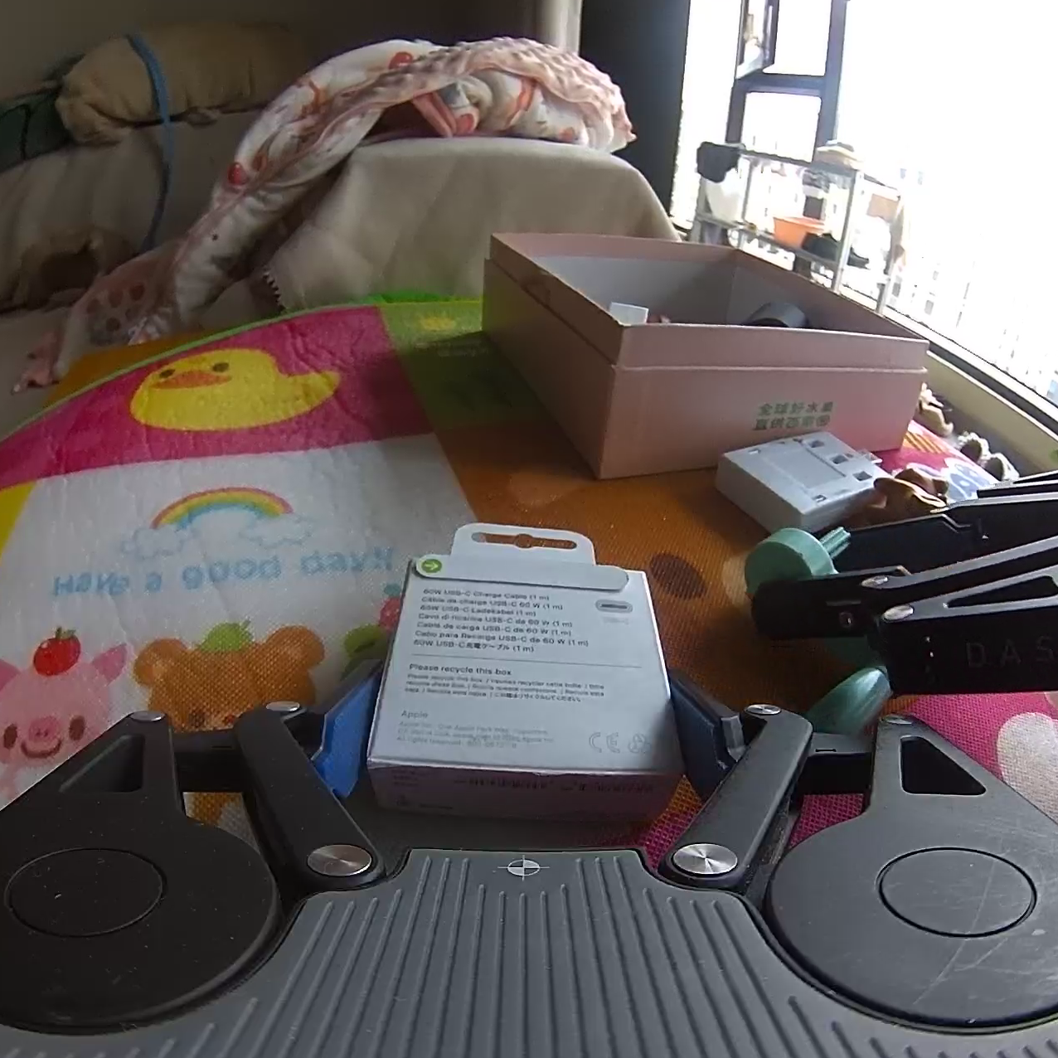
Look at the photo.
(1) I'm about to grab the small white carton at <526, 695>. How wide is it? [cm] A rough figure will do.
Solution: Around 6cm, I'd say.
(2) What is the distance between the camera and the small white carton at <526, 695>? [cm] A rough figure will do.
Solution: The camera is 13cm from the small white carton at <526, 695>.
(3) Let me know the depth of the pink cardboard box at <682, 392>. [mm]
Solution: Close to 240mm.
